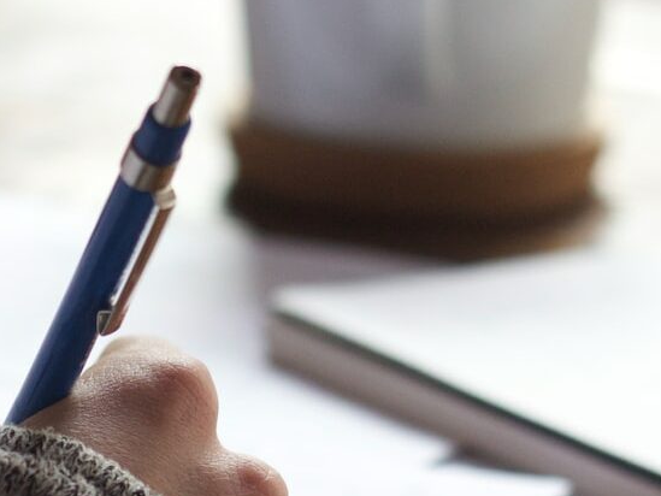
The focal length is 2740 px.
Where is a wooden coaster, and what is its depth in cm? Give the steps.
Position in the image: (408, 181)
Endpoints: (238, 177), (589, 188)
Size in pixels = sqrt((589 - 238)^2 + (188 - 177)^2) = 351 px
True size ≈ 10.3 cm
Depth = focal length * true size / size in pixels = 2740 * 10.3 / 351 = 80.4 cm
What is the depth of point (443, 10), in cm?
75.9
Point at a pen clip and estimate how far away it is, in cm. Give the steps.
Position in the image: (136, 267)
Endpoints: (104, 335), (171, 190)
Size in pixels = sqrt((171 - 104)^2 + (335 - 190)^2) = 160 px
True size ≈ 2.9 cm
Depth = focal length * true size / size in pixels = 2740 * 2.9 / 160 = 49.7 cm
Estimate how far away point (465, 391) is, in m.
0.633
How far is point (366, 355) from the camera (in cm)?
65.9
